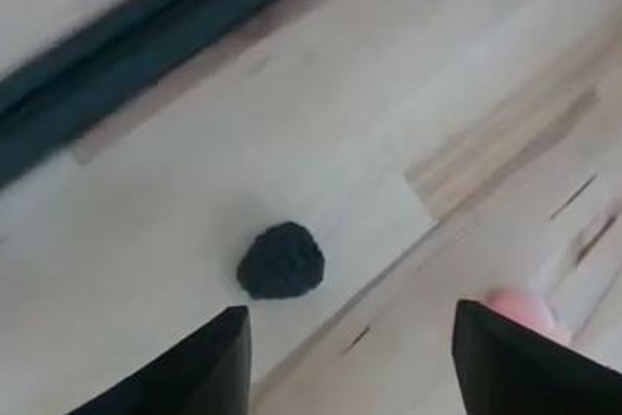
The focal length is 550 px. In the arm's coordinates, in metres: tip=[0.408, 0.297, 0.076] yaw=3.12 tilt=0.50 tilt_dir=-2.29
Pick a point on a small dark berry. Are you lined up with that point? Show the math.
Small dark berry: at (280, 261)
Going straight down, the gripper lands at: (264, 300)
Gap right in the image ≈ 0.005 m
Gap up in the image ≈ 0.012 m
Image right, in the arm's axes = (cos(yaw), sin(yaw)) = (cos(3.12), sin(3.12)) = (-1.000, 0.022)
Image up, in the arm's axes = (-sin(yaw), cos(yaw)) = (-0.022, -1.000)
Move = gap right × image right + gap up × image up = 0.005 × (-1.000, 0.022) + 0.012 × (-0.022, -1.000) = (-0.005, -0.012) m
Goal = tip + move = (0.408, 0.297) + (-0.005, -0.012) = (0.403, 0.285) m
Length of the move = √((-0.005)² + (-0.012)²) = 0.013 m
Lined up (within 0.02 m)? 0.013 < 0.02, so yes
